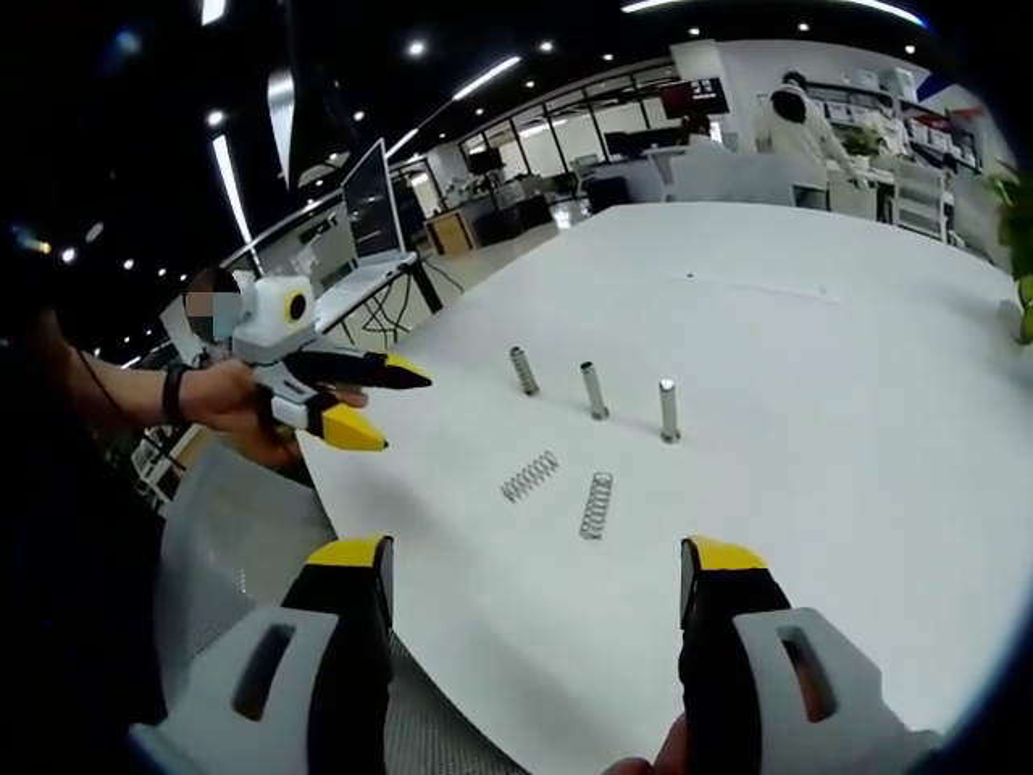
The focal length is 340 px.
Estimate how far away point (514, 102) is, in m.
4.311
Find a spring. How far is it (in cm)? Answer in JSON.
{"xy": [543, 467], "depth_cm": 29.6}
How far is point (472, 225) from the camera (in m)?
4.555
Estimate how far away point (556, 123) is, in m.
4.594
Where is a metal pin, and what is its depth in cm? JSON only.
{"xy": [601, 412], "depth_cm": 31.4}
